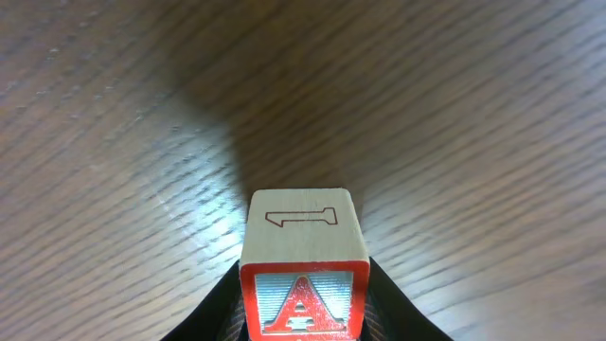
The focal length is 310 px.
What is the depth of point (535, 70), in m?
0.079
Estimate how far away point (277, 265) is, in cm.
7.0
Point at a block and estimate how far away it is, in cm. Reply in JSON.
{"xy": [304, 260], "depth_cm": 7.0}
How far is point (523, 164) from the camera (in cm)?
9.3
